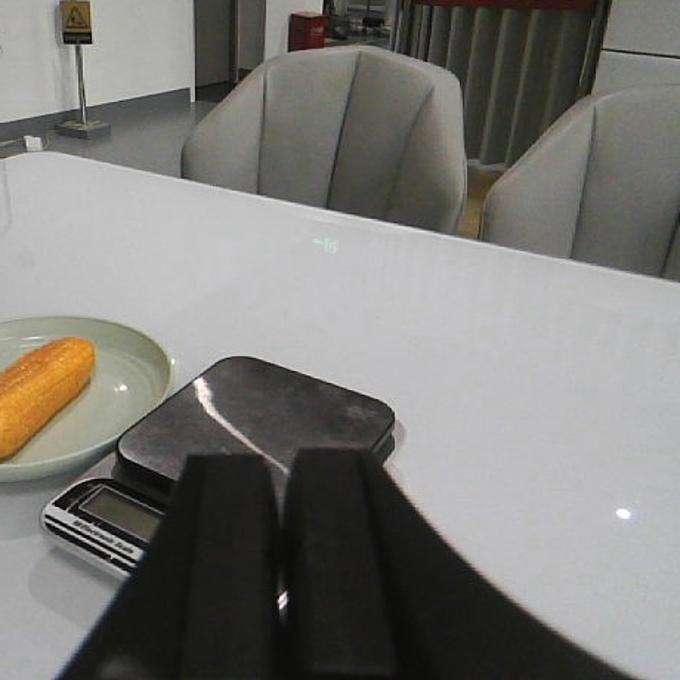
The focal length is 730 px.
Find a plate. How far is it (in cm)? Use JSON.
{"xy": [130, 380], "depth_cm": 55.2}
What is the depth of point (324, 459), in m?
0.105
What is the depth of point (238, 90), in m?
1.256
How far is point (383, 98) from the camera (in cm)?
119.5
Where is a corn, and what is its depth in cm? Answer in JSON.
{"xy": [6, 410], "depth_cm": 45.6}
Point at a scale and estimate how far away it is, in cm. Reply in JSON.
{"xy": [249, 405], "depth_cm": 47.5}
